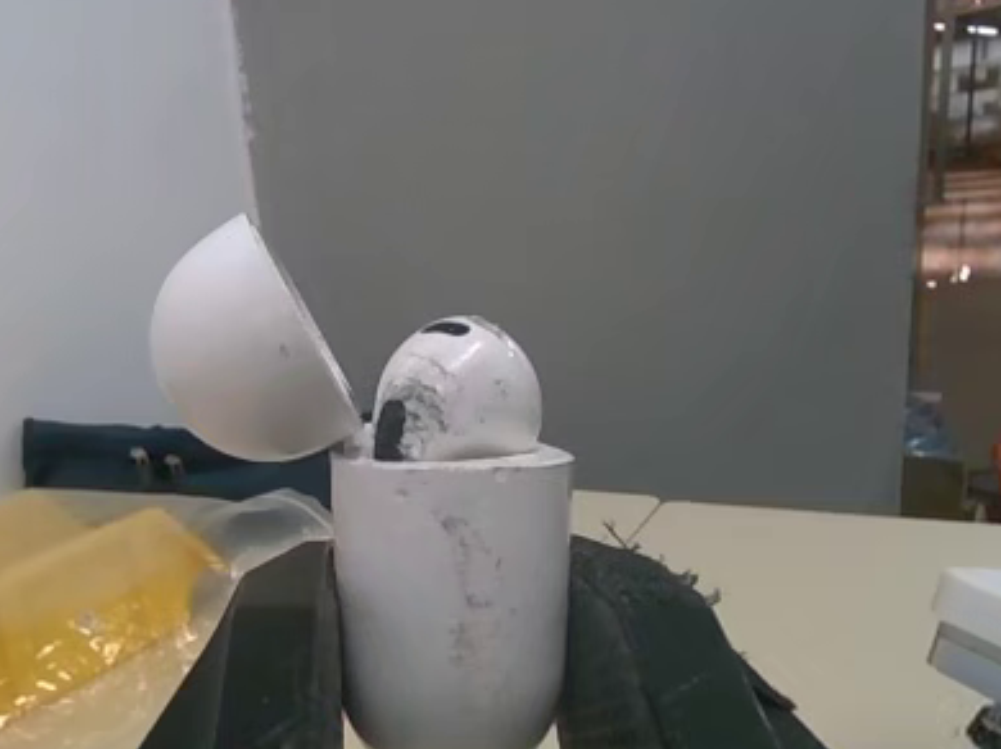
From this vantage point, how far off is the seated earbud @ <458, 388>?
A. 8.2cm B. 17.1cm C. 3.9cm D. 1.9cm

A. 8.2cm

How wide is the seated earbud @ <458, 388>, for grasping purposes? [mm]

14mm

